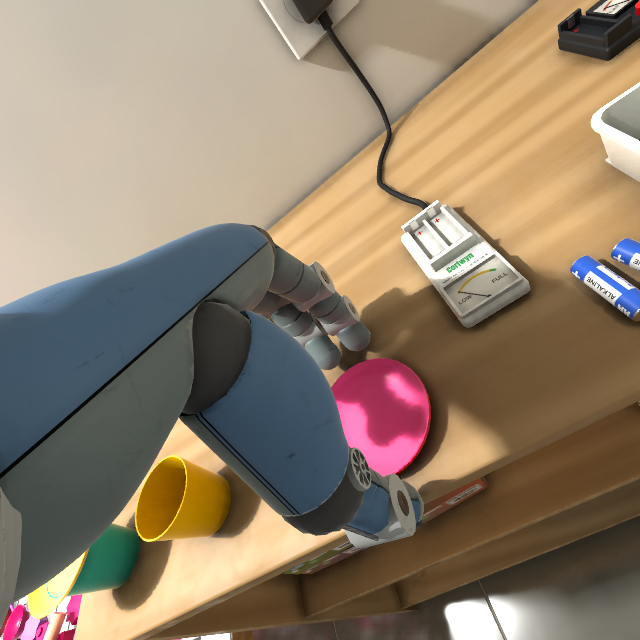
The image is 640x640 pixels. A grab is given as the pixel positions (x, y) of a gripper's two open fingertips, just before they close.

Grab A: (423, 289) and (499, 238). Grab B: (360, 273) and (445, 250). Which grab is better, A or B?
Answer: A

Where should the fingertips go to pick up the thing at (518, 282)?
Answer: [[418, 285], [500, 238]]

